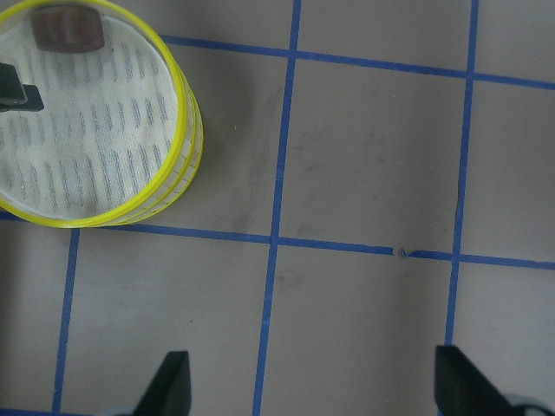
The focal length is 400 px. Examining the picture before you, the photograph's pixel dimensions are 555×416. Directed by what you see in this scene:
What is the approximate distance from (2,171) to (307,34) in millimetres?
380

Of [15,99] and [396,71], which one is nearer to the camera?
[15,99]

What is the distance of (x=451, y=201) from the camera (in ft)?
1.698

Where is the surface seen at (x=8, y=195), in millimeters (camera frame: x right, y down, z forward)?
(-273, -10, 396)

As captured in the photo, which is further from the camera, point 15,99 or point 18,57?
point 18,57

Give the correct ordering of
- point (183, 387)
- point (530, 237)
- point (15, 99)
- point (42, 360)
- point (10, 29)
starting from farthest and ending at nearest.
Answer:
point (530, 237) > point (42, 360) > point (10, 29) > point (15, 99) > point (183, 387)

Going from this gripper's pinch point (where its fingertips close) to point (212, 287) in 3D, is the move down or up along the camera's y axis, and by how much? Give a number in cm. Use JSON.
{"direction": "down", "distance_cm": 4.2}

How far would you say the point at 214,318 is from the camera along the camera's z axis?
49.7 cm

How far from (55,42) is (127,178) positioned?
0.145 meters

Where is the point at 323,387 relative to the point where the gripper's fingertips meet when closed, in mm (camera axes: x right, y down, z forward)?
(40, 170, 345)

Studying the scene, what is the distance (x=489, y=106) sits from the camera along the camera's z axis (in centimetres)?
52.3

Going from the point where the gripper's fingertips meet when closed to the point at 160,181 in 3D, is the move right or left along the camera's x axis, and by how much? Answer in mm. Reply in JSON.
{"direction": "left", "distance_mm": 125}

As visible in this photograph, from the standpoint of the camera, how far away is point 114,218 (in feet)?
1.249

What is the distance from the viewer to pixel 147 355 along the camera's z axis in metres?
0.491

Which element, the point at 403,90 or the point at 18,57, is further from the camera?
the point at 403,90

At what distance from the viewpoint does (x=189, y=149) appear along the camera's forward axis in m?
0.420

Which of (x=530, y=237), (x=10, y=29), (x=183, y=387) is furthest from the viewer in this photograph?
(x=530, y=237)

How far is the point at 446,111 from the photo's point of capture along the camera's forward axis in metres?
0.519

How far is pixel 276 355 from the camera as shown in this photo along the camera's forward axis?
0.501 m

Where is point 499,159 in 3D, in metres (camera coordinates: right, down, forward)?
(0.282, -0.061, 0.522)

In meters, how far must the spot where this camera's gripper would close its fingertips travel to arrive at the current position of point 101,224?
0.318

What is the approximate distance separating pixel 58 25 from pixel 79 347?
362 mm

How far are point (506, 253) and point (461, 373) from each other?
463mm

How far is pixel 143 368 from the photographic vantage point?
49.1cm

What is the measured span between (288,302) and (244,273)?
6.6cm

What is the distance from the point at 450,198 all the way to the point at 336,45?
246 mm

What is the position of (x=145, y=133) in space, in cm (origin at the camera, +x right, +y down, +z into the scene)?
(-14.2, -7.4, 41.3)
